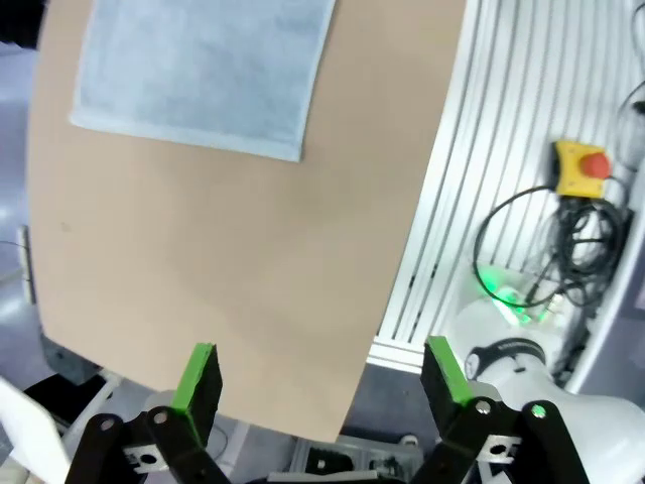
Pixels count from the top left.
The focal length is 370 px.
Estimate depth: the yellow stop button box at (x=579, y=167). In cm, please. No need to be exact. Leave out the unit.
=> 42
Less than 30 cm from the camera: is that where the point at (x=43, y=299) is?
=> No.
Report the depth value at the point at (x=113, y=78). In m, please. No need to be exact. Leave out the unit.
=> 0.39
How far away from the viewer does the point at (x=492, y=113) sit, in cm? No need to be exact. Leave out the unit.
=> 48
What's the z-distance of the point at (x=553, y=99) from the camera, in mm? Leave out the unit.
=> 453
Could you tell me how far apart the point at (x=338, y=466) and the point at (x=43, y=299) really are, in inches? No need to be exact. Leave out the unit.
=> 56
